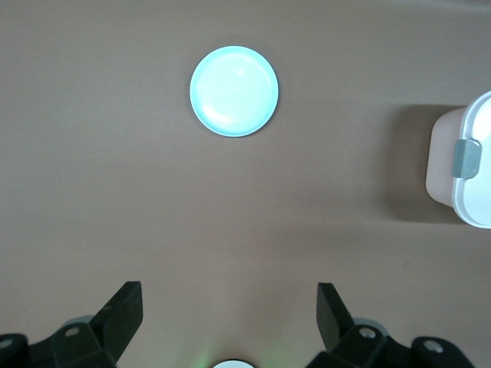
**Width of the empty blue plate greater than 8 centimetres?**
yes

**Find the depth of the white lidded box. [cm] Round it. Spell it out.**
fifty centimetres

